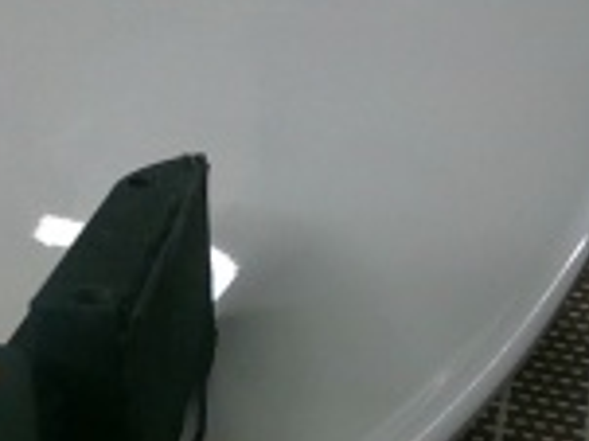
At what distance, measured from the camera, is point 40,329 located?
6.8cm

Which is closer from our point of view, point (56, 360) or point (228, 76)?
point (56, 360)

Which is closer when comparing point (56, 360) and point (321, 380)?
point (56, 360)

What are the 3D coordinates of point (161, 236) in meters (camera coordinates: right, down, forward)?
(-0.012, 0.001, 0.078)

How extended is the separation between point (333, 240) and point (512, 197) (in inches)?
0.88

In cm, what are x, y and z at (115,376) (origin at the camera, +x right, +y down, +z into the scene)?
(-1.4, 1.2, 6.7)

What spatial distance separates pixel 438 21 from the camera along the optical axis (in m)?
0.12

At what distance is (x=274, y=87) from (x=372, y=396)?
0.06m

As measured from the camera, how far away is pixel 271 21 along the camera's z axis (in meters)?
0.14

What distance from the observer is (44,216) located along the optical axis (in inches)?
5.02

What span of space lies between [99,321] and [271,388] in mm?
30

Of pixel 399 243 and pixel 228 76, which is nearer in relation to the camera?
pixel 399 243

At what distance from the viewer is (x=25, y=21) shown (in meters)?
0.16

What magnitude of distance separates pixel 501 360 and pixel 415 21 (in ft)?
0.21

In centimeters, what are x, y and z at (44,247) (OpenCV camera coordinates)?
(-3.5, 0.4, 12.3)

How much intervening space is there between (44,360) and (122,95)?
0.271 feet

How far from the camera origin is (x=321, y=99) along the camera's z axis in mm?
125

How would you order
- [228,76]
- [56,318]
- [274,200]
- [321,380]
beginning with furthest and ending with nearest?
[228,76]
[274,200]
[321,380]
[56,318]

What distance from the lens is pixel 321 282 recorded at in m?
0.10

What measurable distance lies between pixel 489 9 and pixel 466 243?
0.04 meters

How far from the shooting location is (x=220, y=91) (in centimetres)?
13.6

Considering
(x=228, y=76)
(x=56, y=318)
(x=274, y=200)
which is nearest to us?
(x=56, y=318)

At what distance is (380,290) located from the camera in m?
0.10
